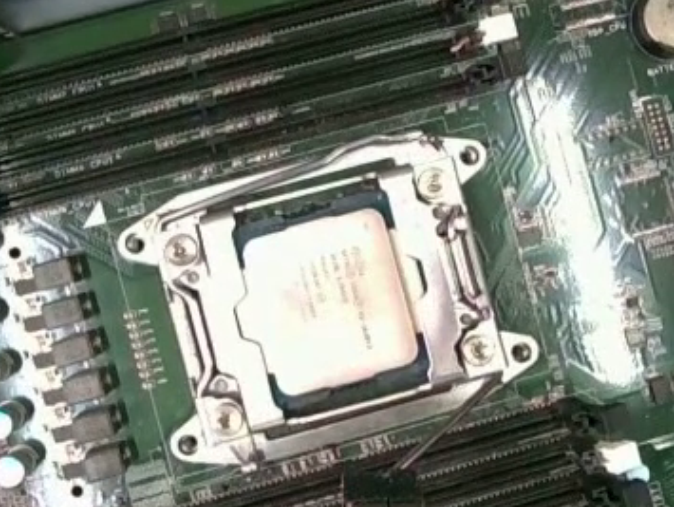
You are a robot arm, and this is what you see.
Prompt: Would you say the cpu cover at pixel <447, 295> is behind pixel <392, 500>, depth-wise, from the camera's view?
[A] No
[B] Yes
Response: B

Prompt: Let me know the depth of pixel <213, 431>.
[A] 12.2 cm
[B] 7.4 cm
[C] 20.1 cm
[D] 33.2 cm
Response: C

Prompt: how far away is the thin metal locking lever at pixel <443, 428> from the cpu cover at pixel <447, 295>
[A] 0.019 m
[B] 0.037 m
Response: B

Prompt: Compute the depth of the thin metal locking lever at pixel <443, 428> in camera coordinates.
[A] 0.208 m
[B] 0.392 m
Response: A

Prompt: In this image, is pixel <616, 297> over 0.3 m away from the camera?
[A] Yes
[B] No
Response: B

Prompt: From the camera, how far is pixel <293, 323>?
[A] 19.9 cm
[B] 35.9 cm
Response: A

